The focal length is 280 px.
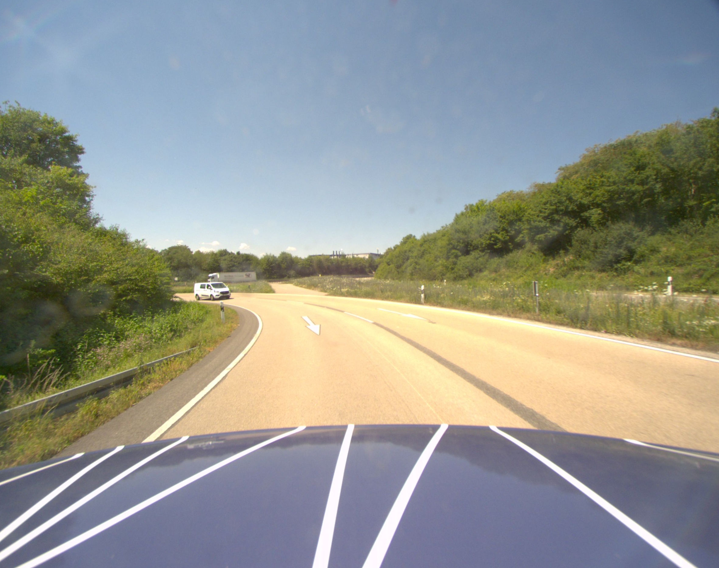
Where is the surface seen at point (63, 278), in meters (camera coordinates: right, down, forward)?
(-7.94, -0.13, 7.16)

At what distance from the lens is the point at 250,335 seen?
31.6 ft

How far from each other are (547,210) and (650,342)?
30659mm

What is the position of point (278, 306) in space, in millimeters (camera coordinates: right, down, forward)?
(-5888, 1693, 19881)

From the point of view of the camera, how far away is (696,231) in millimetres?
20703

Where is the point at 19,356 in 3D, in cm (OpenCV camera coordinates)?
(-721, 154, 562)

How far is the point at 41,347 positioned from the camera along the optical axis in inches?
238

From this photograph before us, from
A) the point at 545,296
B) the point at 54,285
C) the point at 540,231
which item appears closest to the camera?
the point at 54,285

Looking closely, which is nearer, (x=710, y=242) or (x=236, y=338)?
(x=236, y=338)

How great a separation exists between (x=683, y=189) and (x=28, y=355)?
124 ft

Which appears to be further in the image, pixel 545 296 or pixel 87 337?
pixel 545 296

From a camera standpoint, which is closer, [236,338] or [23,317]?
[23,317]

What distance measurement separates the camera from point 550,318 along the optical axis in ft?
28.0

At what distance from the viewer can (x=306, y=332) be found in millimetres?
9519

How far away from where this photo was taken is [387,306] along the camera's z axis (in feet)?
51.4

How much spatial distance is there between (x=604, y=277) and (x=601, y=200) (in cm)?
704

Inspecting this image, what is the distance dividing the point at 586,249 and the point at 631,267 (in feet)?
16.6

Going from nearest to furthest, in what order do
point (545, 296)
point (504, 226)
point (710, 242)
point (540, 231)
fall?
point (545, 296) < point (710, 242) < point (540, 231) < point (504, 226)

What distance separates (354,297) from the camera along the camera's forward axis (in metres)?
23.1

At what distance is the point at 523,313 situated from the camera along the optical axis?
405 inches

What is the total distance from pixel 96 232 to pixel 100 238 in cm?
34

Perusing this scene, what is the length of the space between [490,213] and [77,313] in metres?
47.9

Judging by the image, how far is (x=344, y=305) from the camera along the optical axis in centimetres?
1779
